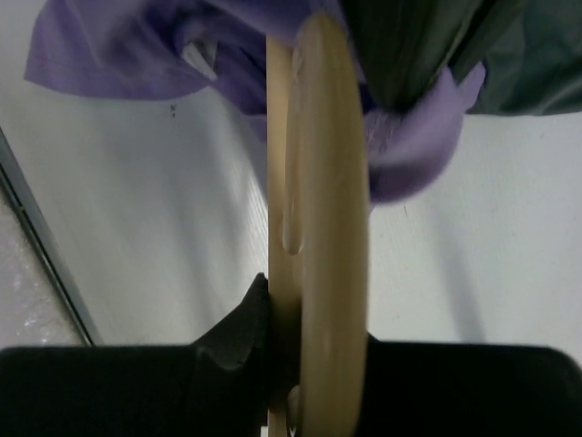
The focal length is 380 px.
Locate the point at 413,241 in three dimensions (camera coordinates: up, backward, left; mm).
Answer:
(-21, -332, -108)

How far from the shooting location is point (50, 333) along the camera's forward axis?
28.2cm

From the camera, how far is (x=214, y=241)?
0.986 feet

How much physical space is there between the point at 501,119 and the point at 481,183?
5.8 centimetres

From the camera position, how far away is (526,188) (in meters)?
0.345

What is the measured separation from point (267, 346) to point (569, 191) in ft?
1.277

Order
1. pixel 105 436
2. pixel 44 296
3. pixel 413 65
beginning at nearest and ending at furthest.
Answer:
pixel 105 436, pixel 413 65, pixel 44 296

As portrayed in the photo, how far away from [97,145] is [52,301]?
122mm

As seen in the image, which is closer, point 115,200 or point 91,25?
point 91,25

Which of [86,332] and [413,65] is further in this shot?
[86,332]

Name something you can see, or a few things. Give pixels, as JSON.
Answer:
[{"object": "hanger", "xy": [324, 182]}]

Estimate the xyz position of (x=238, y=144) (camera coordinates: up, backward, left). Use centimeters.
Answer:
(5.7, -29.2, 4.0)

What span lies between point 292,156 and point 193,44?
0.482ft

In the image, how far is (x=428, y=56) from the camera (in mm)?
65

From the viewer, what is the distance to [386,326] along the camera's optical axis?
0.340 meters

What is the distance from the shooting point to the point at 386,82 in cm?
7.2

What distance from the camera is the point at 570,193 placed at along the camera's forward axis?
1.167 ft

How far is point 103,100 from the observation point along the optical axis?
269 millimetres
